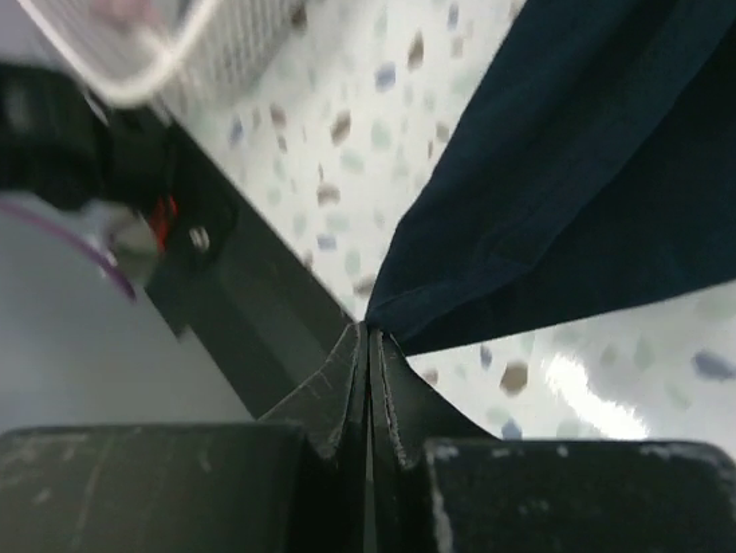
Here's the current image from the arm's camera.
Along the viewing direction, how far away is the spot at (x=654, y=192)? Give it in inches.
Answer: about 10.2 in
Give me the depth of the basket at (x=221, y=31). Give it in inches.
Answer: about 13.6 in
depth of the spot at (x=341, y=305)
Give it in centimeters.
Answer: about 36.2 cm
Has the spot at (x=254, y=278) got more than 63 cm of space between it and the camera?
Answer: no
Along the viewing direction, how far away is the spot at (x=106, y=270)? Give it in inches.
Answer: about 19.5 in
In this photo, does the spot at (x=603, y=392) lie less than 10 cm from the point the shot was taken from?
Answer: no
